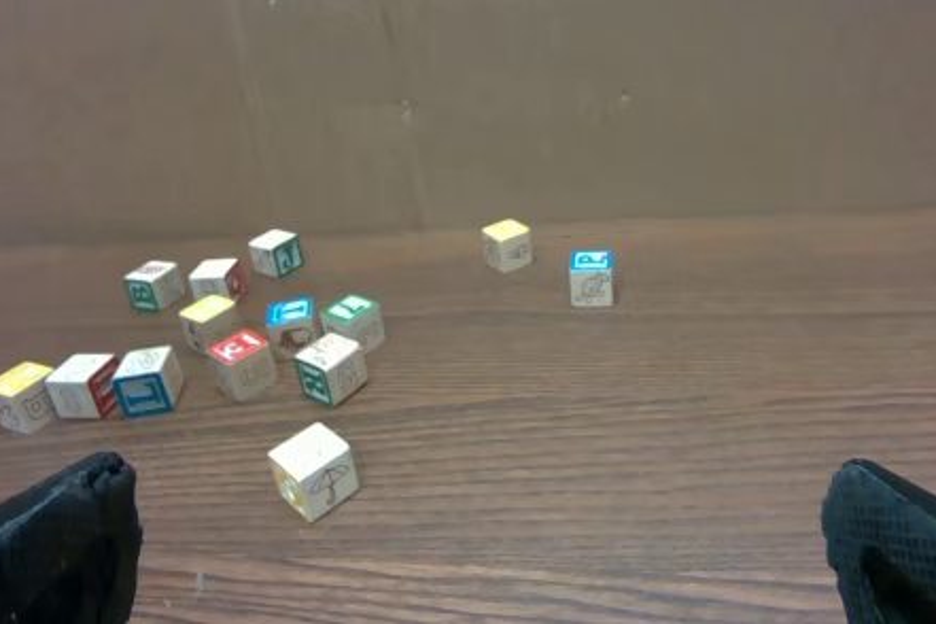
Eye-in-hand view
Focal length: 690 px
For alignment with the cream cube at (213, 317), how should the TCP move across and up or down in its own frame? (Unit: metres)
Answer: To line the gripper up with the cream cube at (213, 317) in its own frame, it should move 0.200 metres to the left and 0.177 metres down.
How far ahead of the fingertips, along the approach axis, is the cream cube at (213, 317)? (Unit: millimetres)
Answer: For the fingertips to be even with the cream cube at (213, 317), the arm must advance 341 millimetres.
